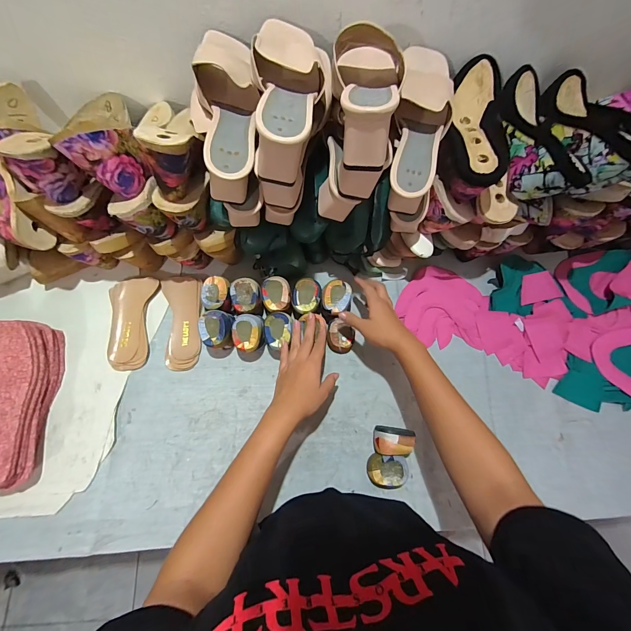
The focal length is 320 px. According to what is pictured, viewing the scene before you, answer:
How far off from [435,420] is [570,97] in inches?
20.97

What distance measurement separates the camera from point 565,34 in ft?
1.551

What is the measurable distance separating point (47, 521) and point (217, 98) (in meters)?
0.649

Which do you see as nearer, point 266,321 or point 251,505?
point 251,505

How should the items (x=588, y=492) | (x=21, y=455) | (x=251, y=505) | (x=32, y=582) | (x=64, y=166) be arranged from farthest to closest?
1. (x=32, y=582)
2. (x=588, y=492)
3. (x=21, y=455)
4. (x=64, y=166)
5. (x=251, y=505)

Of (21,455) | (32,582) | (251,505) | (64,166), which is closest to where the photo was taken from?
(251,505)

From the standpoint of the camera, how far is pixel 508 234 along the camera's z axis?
52.9cm

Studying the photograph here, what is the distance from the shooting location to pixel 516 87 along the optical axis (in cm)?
47.1

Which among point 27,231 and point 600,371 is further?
point 600,371

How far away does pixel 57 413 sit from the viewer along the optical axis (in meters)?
0.527

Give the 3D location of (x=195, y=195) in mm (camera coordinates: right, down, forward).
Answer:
(-167, -168, 446)

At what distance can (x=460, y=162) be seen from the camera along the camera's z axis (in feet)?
1.371

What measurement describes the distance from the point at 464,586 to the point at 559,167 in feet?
1.489

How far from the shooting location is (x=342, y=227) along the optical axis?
1.669 ft

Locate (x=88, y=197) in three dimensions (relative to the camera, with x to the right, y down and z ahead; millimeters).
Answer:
(-314, -163, 442)

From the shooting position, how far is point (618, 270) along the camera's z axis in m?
0.594

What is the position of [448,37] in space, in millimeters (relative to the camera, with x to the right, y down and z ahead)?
(186, -388, 446)

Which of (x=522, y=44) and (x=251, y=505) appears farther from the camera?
(x=522, y=44)

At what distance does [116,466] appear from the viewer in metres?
0.505

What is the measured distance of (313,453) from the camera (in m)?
0.524

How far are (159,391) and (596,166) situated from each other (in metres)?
0.713

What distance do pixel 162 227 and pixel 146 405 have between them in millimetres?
292

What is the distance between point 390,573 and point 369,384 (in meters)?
0.362
